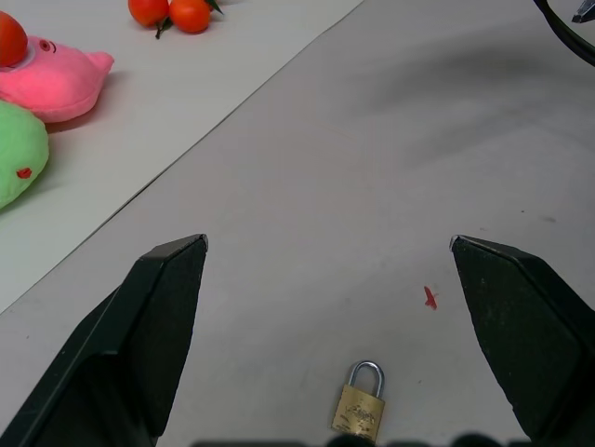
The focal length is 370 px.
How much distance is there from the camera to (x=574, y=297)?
67 millimetres

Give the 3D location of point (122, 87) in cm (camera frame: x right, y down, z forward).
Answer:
(-15.7, -12.3, 32.5)

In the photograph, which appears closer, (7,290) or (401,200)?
(7,290)

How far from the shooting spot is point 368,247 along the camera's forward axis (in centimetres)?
25.0

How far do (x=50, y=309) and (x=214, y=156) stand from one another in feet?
0.482

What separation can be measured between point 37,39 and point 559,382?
1.185 feet

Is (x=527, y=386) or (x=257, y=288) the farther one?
(x=257, y=288)

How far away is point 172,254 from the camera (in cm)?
8.0

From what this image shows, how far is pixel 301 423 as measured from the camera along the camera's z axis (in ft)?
0.599

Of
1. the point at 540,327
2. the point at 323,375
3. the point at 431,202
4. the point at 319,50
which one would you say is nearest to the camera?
the point at 540,327

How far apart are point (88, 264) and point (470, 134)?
1.002 feet

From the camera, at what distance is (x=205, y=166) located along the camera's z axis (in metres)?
0.273

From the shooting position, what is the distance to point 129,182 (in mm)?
252

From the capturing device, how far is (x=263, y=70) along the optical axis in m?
0.361

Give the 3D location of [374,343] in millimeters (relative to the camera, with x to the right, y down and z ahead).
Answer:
(44, 68, 209)

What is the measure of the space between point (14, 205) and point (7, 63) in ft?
0.337

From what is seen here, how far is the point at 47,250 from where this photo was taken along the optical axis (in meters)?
0.218

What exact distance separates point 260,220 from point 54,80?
187mm

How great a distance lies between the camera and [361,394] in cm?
18.3

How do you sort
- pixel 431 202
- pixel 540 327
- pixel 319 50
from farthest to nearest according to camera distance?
pixel 319 50 → pixel 431 202 → pixel 540 327

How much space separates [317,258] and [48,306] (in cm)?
15.8

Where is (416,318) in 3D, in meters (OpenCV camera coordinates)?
(0.071, 0.056, 0.219)

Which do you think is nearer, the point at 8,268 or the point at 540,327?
the point at 540,327
